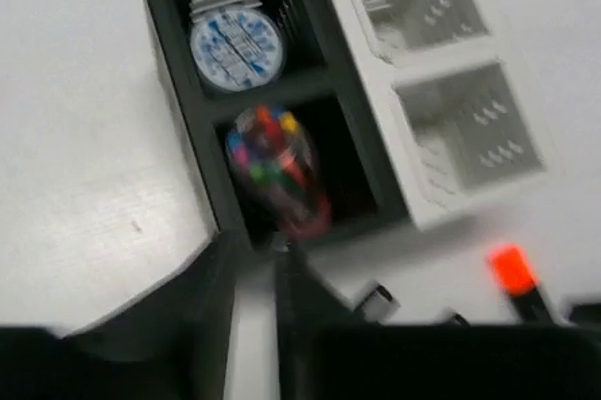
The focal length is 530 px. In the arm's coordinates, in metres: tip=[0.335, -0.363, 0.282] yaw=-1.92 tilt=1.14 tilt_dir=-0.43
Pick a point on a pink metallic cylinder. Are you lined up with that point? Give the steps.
Pink metallic cylinder: at (280, 169)
Going straight down, the gripper lands at: (209, 289)
Error right in the picture: about 0.028 m
Error up in the picture: about 0.054 m
Picture right, in the arm's axes = (cos(yaw), sin(yaw)) = (cos(-1.92), sin(-1.92)) = (-0.342, -0.940)
Picture up, in the arm's axes = (-sin(yaw), cos(yaw)) = (0.940, -0.342)
Move = error right * picture right + error up * picture up = 0.028 * (-0.342, -0.940) + 0.054 * (0.940, -0.342) = (0.041, -0.045) m
Goal = tip + move = (0.335, -0.363) + (0.041, -0.045) = (0.376, -0.408) m
Length of the move = sqrt(0.041^2 + (-0.045)^2) = 0.061 m
Lined up (within 0.02 m)? 0.061 >= 0.02, so no
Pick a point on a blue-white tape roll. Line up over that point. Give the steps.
Blue-white tape roll: at (239, 47)
Going straight down, the gripper lands at: (209, 289)
Error right in the picture: about 0.010 m
Error up in the picture: about 0.151 m
Picture right, in the arm's axes = (cos(yaw), sin(yaw)) = (cos(-1.92), sin(-1.92)) = (-0.342, -0.940)
Picture up, in the arm's axes = (-sin(yaw), cos(yaw)) = (0.940, -0.342)
Move = error right * picture right + error up * picture up = 0.010 * (-0.342, -0.940) + 0.151 * (0.940, -0.342) = (0.139, -0.061) m
Goal = tip + move = (0.335, -0.363) + (0.139, -0.061) = (0.474, -0.424) m
Length of the move = sqrt(0.139^2 + (-0.061)^2) = 0.152 m
Lined up to begin with (within 0.02 m)? 0.152 >= 0.02, so no
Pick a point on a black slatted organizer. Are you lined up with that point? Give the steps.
Black slatted organizer: at (177, 84)
Going straight down, the gripper lands at: (209, 289)
Error right in the picture: about -0.028 m
Error up in the picture: about 0.108 m
Picture right, in the arm's axes = (cos(yaw), sin(yaw)) = (cos(-1.92), sin(-1.92)) = (-0.342, -0.940)
Picture up, in the arm's axes = (-sin(yaw), cos(yaw)) = (0.940, -0.342)
Move = error right * picture right + error up * picture up = -0.028 * (-0.342, -0.940) + 0.108 * (0.940, -0.342) = (0.111, -0.011) m
Goal = tip + move = (0.335, -0.363) + (0.111, -0.011) = (0.446, -0.374) m
Length of the move = sqrt(0.111^2 + (-0.011)^2) = 0.112 m
Lined up (within 0.02 m)? 0.112 >= 0.02, so no
